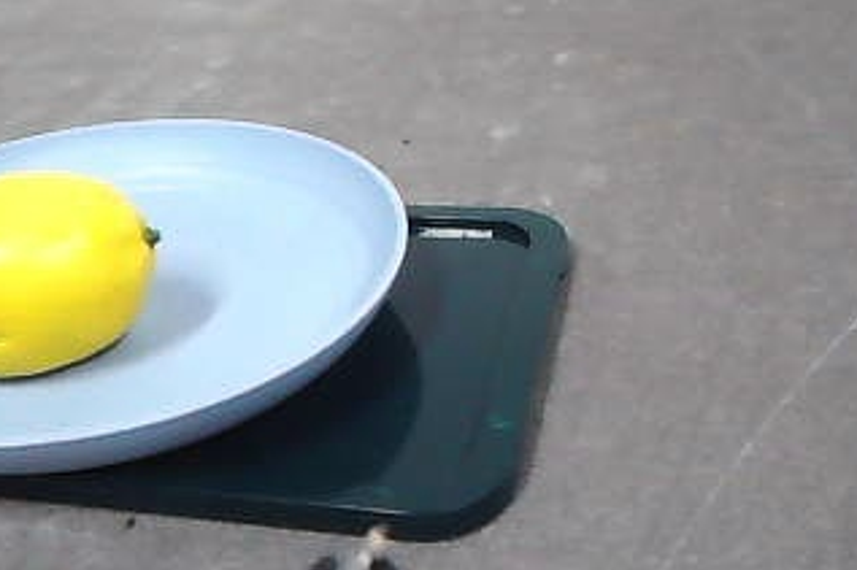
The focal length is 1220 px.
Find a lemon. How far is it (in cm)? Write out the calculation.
Position in the image: (20, 274)
Endpoints: (20, 174), (20, 374)
Size in the image = 374 - 174 = 200 px
True size ~ 5.8 cm
Depth = focal length * true size / size in the image = 1220 * 5.8 / 200 = 35.4 cm
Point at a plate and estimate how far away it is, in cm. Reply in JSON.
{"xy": [285, 228], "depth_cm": 41.6}
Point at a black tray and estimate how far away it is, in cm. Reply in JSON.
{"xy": [412, 436], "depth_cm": 33.5}
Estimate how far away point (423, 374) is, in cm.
36.0
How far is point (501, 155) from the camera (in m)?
0.489
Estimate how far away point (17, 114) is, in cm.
56.4
